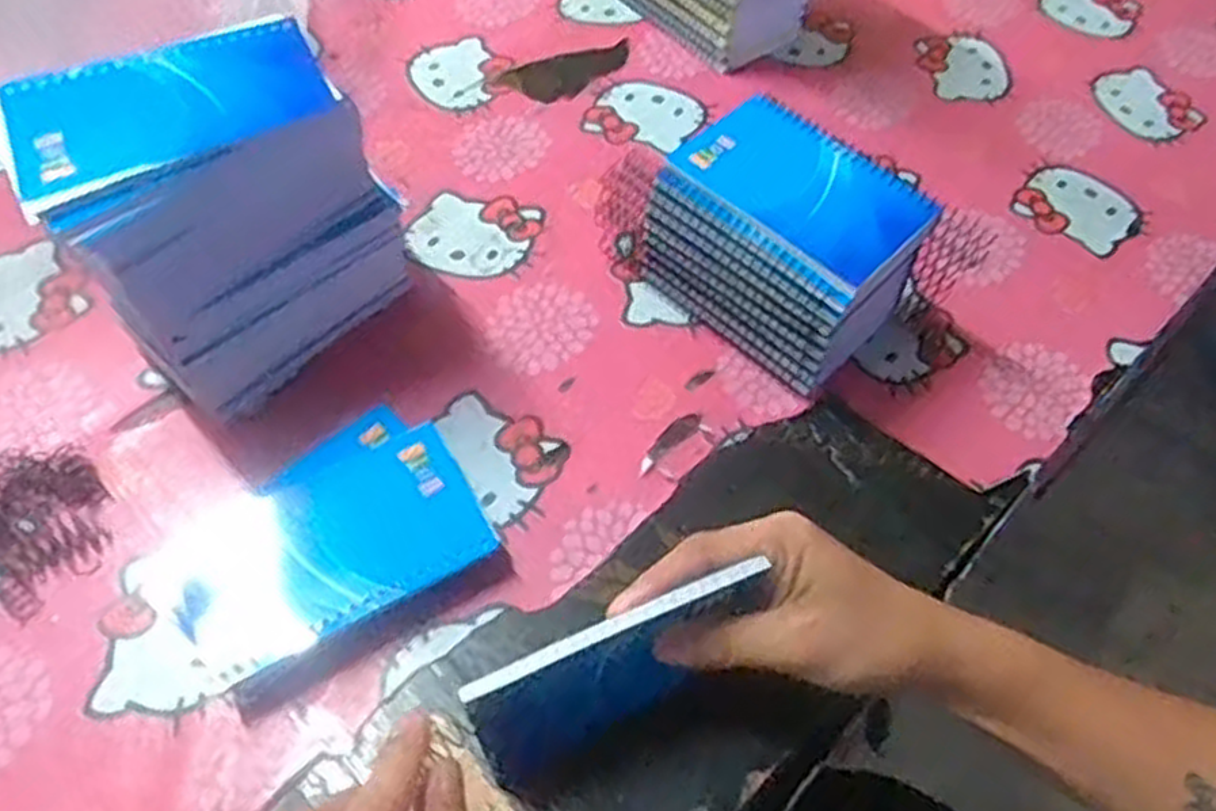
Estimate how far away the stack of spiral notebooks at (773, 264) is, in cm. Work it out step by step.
Opposite edges: (664, 164), (892, 316)
Actual size ≈ 15.8 cm
Size in pixels = √((892 - 664)² + (316 - 164)²) = 274 px
Focal length ≈ 960 px
Depth = focal length · actual size / size in pixels = 960 · 15.8 / 274 = 55.4 cm
